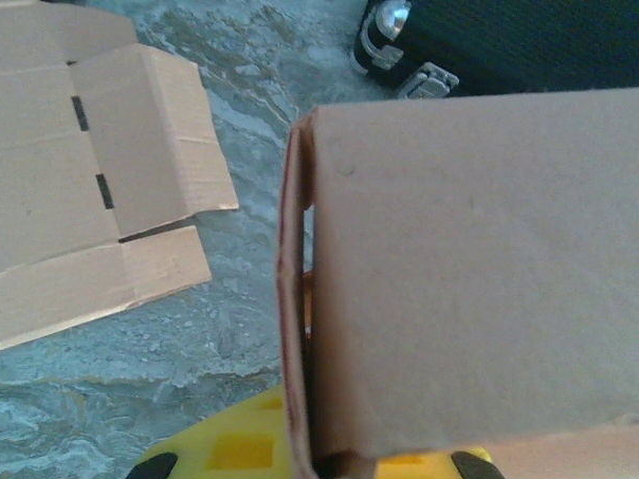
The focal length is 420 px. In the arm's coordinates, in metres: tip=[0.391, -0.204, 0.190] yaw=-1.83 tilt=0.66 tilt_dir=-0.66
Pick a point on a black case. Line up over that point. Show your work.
Black case: at (512, 42)
Where the gripper would land: (231, 353)
Offset right in the picture ≈ 0.162 m
Offset up in the picture ≈ 0.192 m
Picture right, in the arm's axes = (cos(yaw), sin(yaw)) = (cos(-1.83), sin(-1.83)) = (-0.256, -0.967)
Picture up, in the arm's axes = (-sin(yaw), cos(yaw)) = (0.967, -0.256)
Move = offset right · picture right + offset up · picture up = 0.162 · (-0.256, -0.967) + 0.192 · (0.967, -0.256) = (0.144, -0.206) m
New position = tip + move = (0.391, -0.204) + (0.144, -0.206) = (0.535, -0.410) m
Length of the move = √(0.144² + (-0.206)²) = 0.251 m
Already lined up (within 0.02 m)? 0.251 ≥ 0.02, so no
